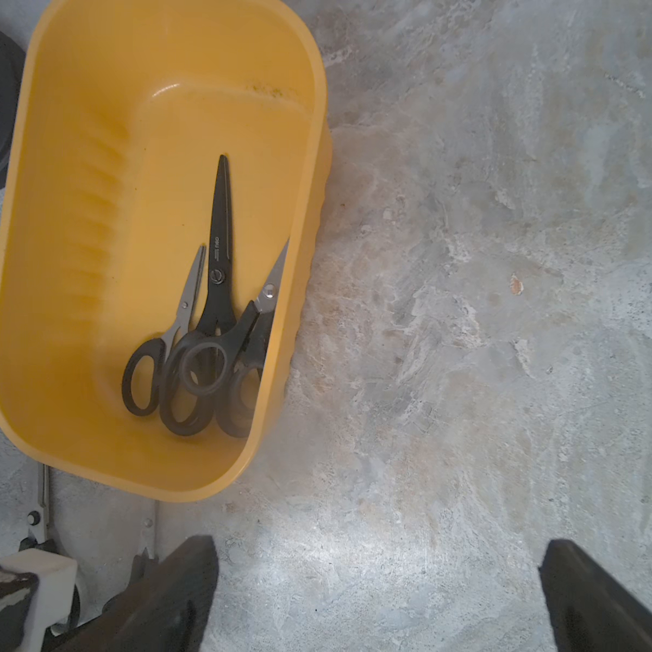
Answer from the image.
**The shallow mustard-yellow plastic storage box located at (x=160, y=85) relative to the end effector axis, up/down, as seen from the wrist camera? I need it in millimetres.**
124 millimeters up

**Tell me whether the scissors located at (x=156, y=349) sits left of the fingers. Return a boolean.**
True

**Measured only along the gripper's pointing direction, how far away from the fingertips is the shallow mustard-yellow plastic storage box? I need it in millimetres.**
Approximately 229 millimeters

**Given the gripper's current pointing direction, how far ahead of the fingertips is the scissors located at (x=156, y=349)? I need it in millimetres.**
Approximately 167 millimeters

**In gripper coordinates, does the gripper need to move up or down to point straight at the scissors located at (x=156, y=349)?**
Down

